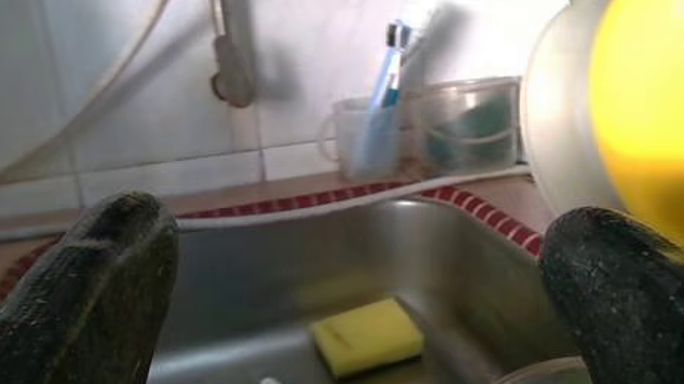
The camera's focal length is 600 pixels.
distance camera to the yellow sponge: 588 millimetres
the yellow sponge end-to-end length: 96 millimetres
